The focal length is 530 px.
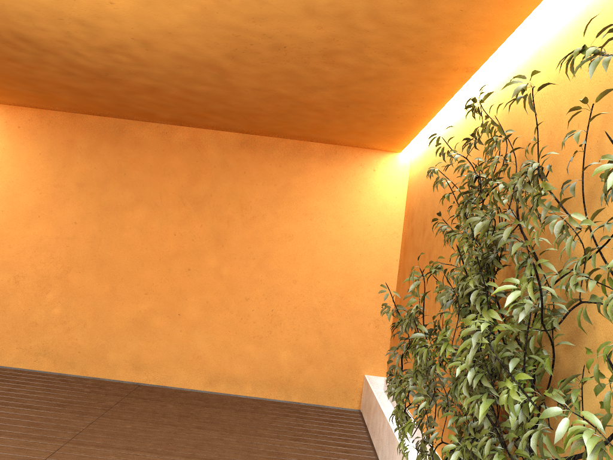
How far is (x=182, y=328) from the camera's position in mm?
6106

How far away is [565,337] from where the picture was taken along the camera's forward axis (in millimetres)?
2169

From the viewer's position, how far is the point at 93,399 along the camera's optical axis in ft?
17.2

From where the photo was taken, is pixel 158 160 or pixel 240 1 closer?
pixel 240 1

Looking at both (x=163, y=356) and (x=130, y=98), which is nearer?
(x=130, y=98)

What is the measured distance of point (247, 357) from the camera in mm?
6092

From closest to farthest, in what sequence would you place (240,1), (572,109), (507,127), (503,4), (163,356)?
(572,109), (503,4), (240,1), (507,127), (163,356)

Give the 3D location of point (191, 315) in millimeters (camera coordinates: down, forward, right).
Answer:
(983, 6114, -1320)

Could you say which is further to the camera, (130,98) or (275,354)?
(275,354)

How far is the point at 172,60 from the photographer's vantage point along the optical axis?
398cm

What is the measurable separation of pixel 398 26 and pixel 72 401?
447 cm

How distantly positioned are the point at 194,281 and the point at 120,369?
1.31m

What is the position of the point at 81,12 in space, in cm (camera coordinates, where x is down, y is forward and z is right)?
(-135, 331, -141)

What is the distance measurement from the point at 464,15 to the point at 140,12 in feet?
6.17

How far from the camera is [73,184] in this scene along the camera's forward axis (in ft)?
20.3

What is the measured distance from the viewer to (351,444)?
15.9ft

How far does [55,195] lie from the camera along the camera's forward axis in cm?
618

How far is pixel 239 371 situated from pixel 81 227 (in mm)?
2468

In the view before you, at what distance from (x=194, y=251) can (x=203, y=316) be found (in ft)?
2.49

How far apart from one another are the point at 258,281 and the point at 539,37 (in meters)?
4.11

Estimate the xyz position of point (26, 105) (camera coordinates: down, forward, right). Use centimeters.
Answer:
(-144, 611, -322)

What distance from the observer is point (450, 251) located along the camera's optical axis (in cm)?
404

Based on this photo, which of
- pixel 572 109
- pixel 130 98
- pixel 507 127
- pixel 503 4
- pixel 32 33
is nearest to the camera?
pixel 572 109
